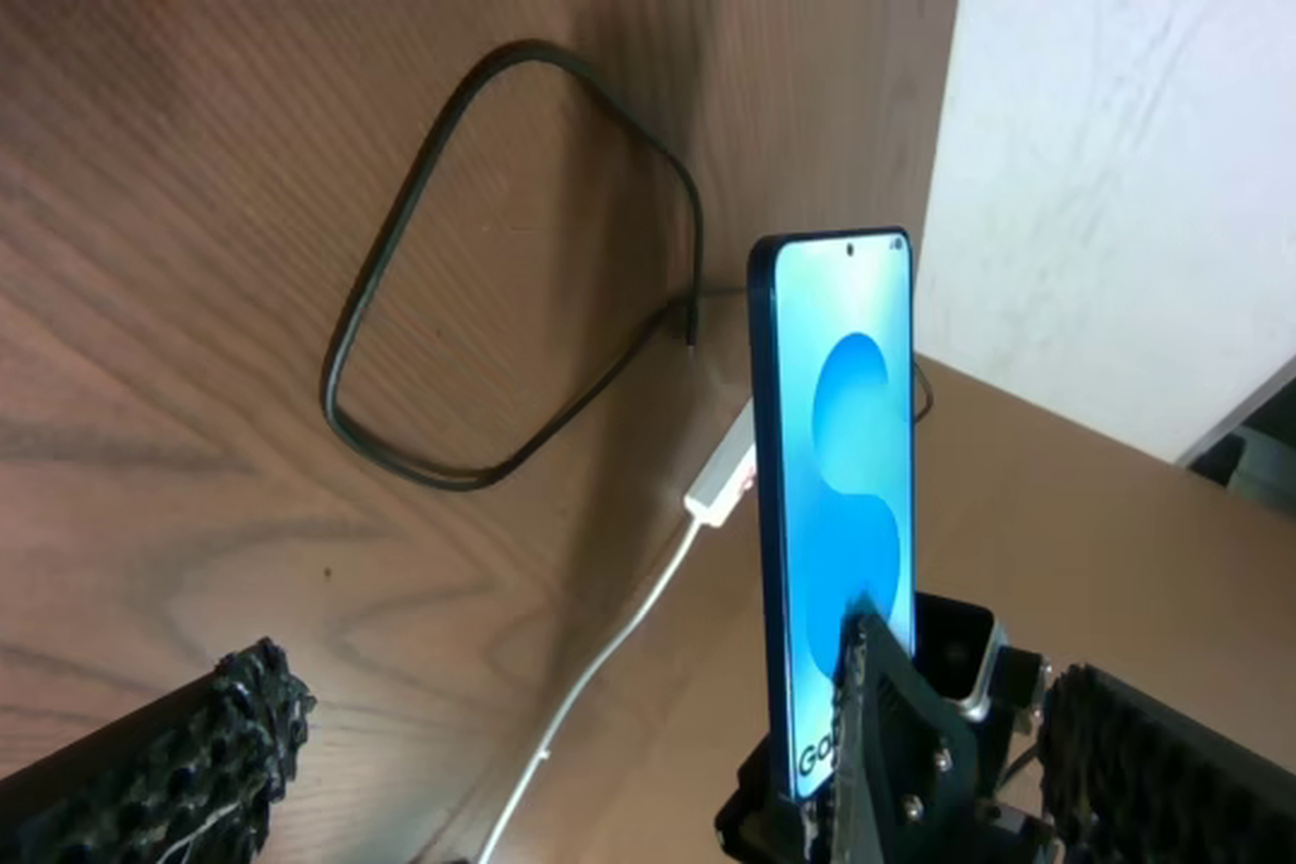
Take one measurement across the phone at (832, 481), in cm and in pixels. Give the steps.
True size ≈ 13.7 cm
Endpoints: (829, 234), (835, 719)
Size in the image = √((835 - 829)² + (719 - 234)²) = 485 px
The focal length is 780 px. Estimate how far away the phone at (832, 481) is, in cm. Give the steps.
Depth = focal length · true size / size in the image = 780 · 13.7 / 485 = 22.0 cm
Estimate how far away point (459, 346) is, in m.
0.297
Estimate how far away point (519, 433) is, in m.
0.364
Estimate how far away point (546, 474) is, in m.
0.404
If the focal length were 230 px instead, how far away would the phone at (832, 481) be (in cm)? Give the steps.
Depth = focal length · true size / size in the image = 230 · 13.7 / 485 = 6.5 cm
